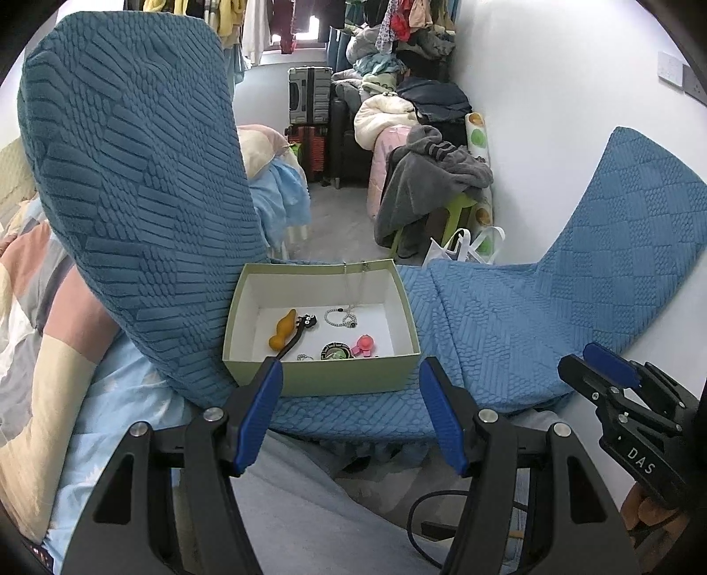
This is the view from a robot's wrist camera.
What is the depth value of the black clip near (304, 324)? Answer in centimeters.
Answer: roughly 45.5 centimetres
Who's closer to the camera, the blue textured cloth near (508, 318) or the round dark brooch near (336, 352)?
Answer: the round dark brooch
Measure how far the spot at (284, 355) and the pink charm near (363, 345) are from each other. Answer in centimeters.
Answer: roughly 12.9 centimetres
How far back from the lens is the pink charm near (363, 345)? Answer in centimeters.
Answer: roughly 42.3 centimetres
is the pale green box near (318, 377) behind the spot at (284, 355) depth-wise
Answer: no
